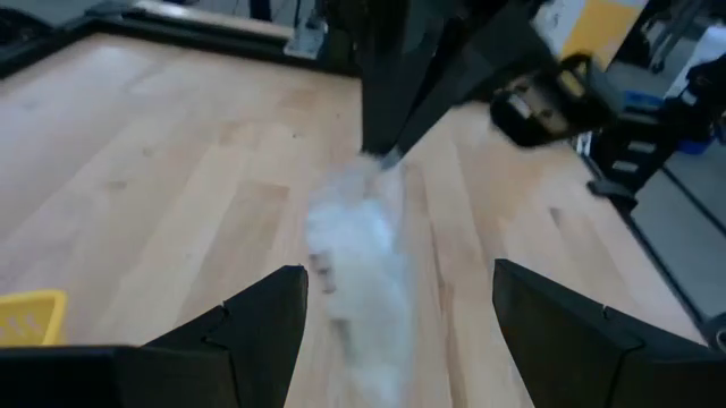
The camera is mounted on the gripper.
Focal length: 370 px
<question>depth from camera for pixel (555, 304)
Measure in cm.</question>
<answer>7.7cm</answer>
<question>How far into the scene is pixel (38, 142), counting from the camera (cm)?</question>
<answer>34.6cm</answer>
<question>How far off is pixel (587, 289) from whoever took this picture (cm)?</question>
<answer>32.6cm</answer>
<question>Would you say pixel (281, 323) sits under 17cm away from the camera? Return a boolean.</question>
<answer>True</answer>
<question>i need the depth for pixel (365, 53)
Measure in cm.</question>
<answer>14.9cm</answer>
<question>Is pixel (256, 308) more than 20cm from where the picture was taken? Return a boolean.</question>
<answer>False</answer>
